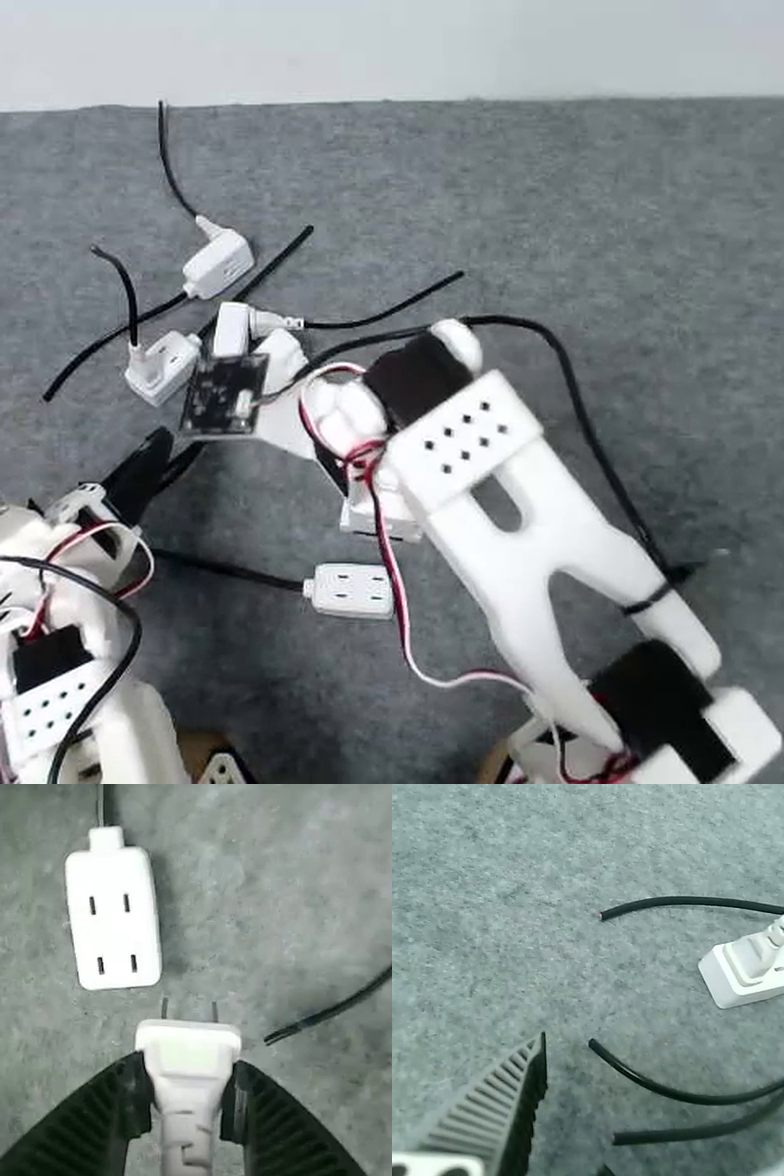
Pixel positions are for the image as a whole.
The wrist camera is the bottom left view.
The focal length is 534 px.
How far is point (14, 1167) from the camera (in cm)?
8.8
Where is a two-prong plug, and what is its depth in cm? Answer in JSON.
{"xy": [185, 1048], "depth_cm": 12.6}
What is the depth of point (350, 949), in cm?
21.8
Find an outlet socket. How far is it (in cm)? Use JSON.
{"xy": [113, 919], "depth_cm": 18.8}
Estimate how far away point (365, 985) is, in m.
0.22
